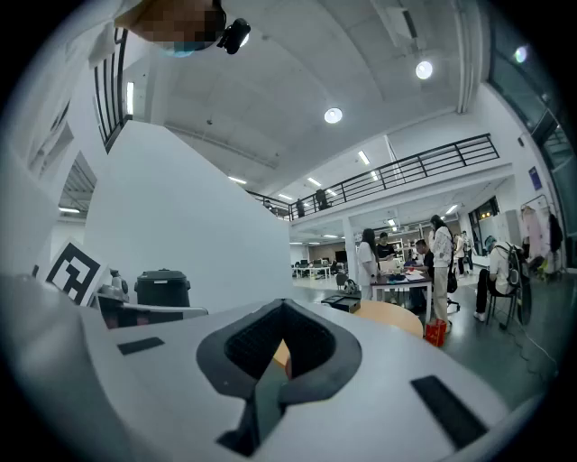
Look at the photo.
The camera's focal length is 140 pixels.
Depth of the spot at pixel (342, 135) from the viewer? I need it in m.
About 3.94 meters
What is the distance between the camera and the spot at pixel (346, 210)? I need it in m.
About 3.95 meters
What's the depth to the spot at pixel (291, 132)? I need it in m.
About 4.13 meters
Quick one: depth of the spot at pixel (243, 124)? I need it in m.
About 3.74 meters
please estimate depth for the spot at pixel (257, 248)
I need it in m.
About 2.46 meters
